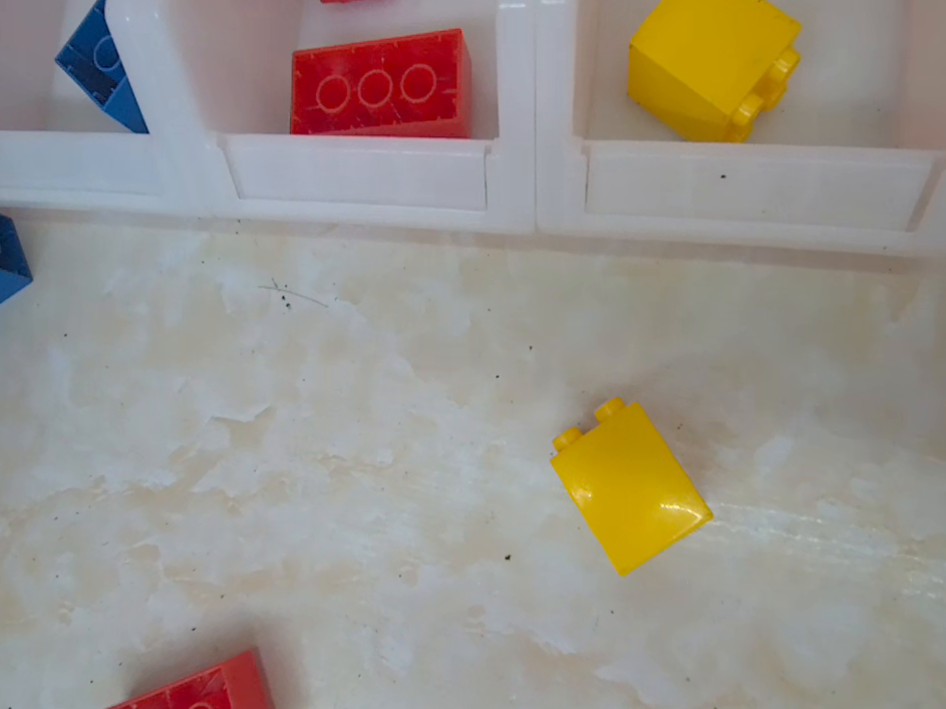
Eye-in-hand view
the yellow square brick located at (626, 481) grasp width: 0.031 m
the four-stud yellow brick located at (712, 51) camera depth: 0.202 m
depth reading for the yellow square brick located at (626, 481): 0.200 m
